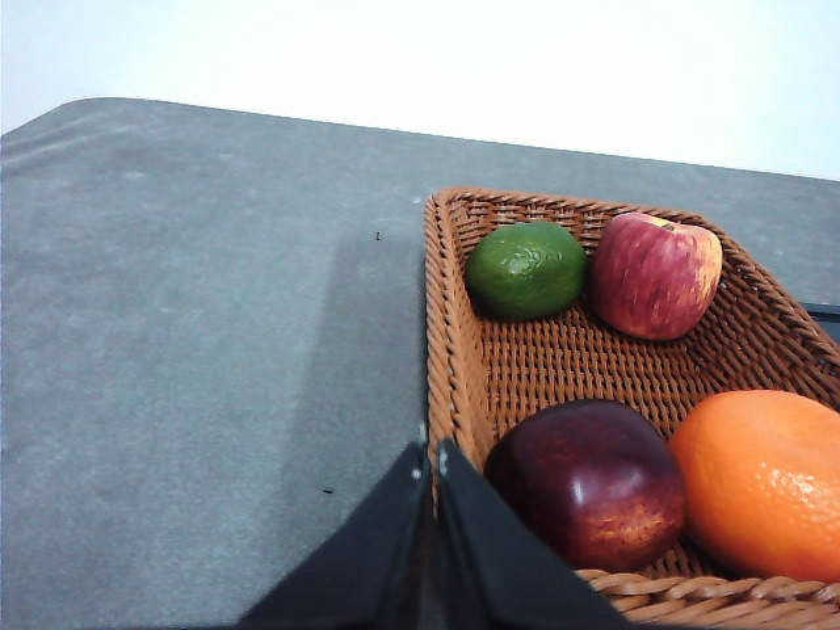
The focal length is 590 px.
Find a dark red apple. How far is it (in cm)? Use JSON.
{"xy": [589, 481], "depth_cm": 19.0}
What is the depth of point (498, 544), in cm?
8.5
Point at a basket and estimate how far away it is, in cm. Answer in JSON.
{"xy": [578, 355], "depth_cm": 34.4}
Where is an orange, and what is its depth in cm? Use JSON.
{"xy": [761, 482], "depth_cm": 20.3}
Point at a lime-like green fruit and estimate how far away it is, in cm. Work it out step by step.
Location: (526, 269)
Edges: (466, 271), (584, 271)
Size in pixels = 584 - 466 = 118 px
True size ≈ 7.1 cm
Distance = focal length * true size / size in pixels = 590 * 7.1 / 118 = 35.5 cm
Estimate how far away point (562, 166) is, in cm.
67.6
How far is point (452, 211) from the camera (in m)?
0.382
